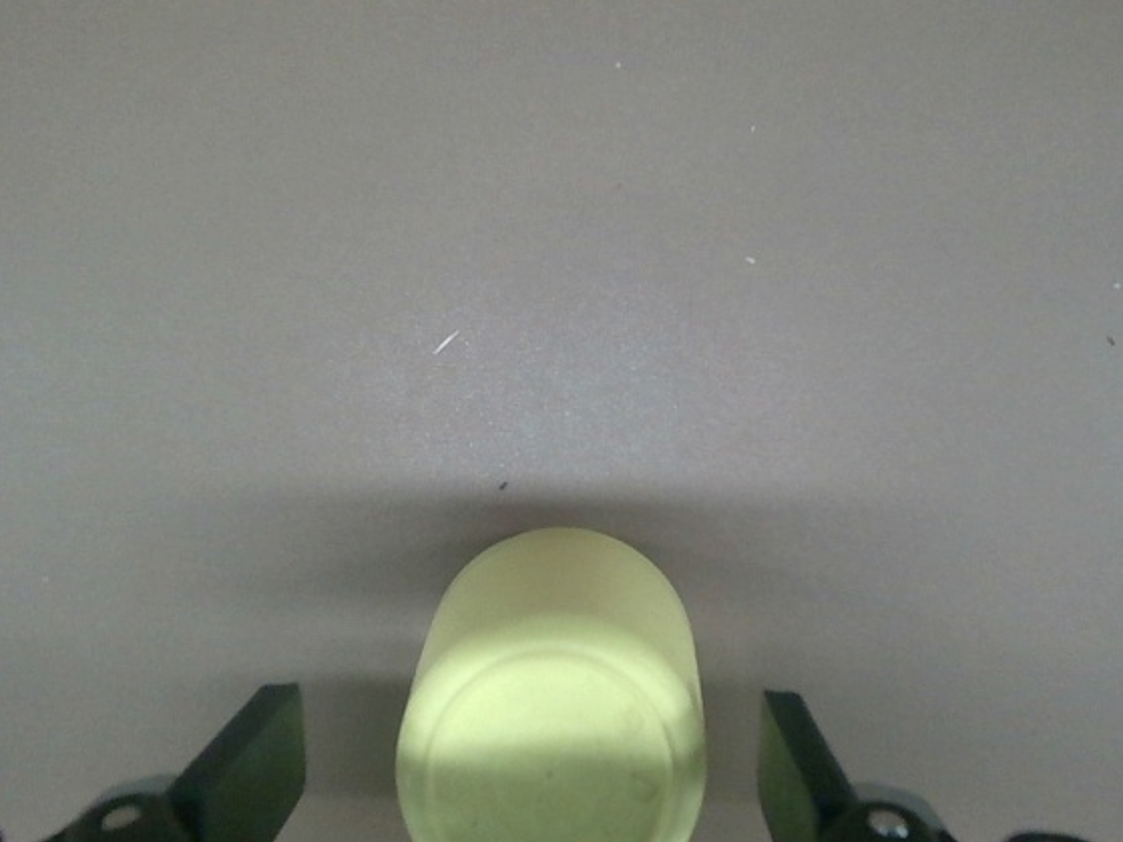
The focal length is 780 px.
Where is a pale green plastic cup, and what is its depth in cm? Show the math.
Position in the image: (551, 744)
Opposite edges: (404, 717), (702, 717)
Span in the image = 702 − 404 = 298 px
Physical span ≈ 5.4 cm
Distance from the camera = focal length × physical span / span in the image = 780 × 5.4 / 298 = 14.1 cm
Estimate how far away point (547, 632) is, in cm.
14.0
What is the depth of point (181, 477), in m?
0.220
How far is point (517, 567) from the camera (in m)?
0.174
